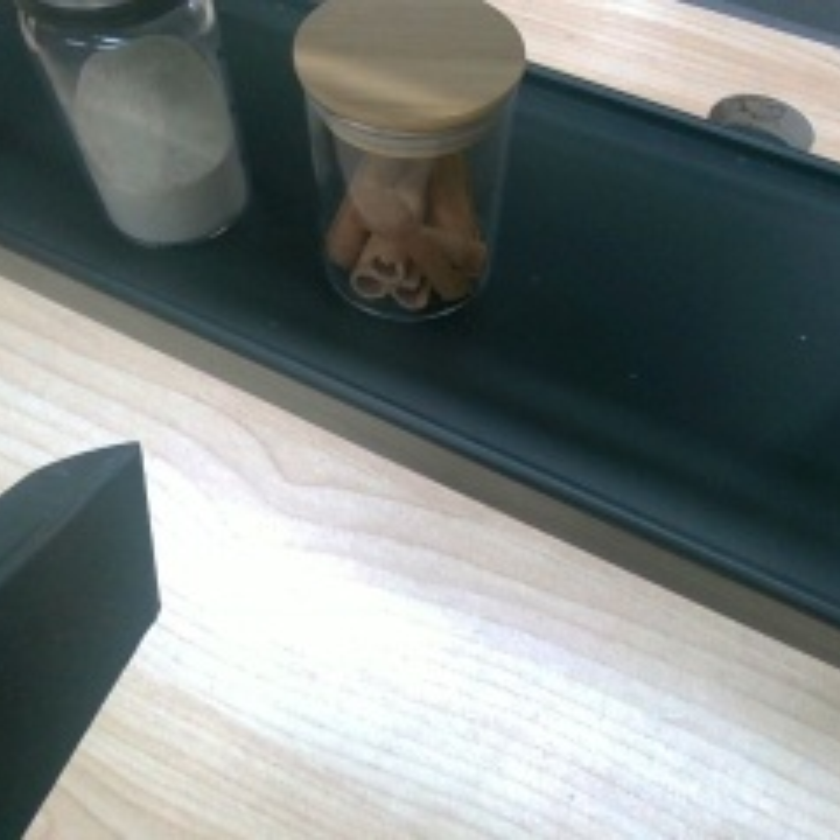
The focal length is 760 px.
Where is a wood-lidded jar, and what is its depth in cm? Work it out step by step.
Pixel: (407, 64)
Edges: (313, 161), (505, 161)
Size in pixels = 505 − 313 = 192 px
Actual size ≈ 5.7 cm
Distance = focal length × actual size ÷ size in pixels = 760 × 5.7 ÷ 192 = 22.6 cm
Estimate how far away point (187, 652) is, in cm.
22.0
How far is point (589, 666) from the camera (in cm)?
22.2
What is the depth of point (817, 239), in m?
0.30
